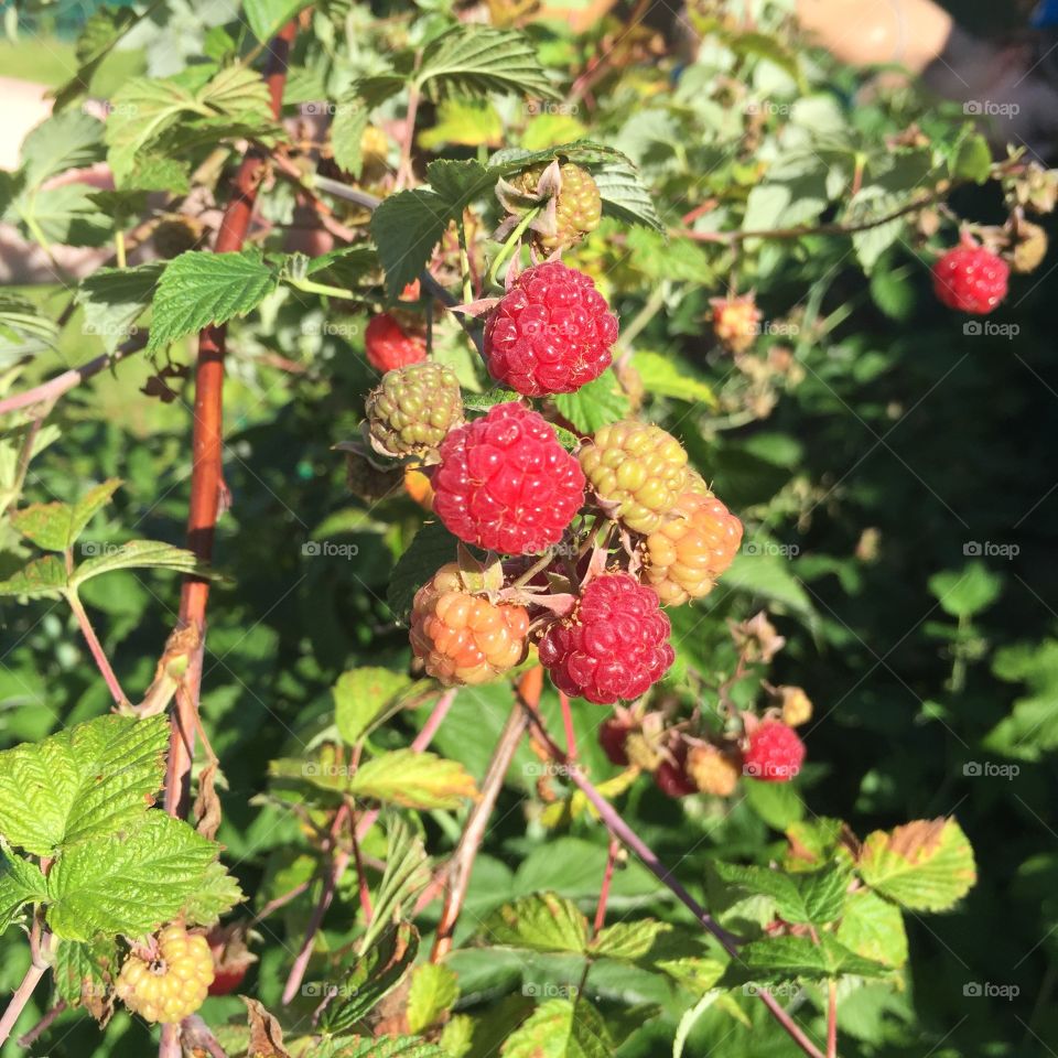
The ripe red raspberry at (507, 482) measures 1.9 cm across.
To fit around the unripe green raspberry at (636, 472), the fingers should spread 1.4 cm.
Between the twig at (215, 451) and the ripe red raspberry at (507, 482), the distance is 9.9 cm.
